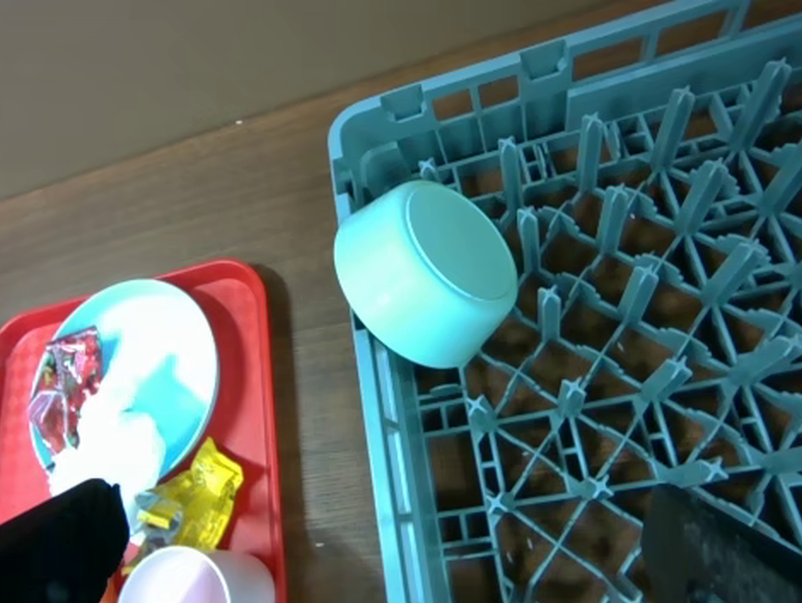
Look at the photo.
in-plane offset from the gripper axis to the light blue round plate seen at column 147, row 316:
Left: 20.7 centimetres / down: 14.0 centimetres.
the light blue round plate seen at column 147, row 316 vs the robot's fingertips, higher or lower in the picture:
Higher.
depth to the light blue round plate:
48.9 centimetres.
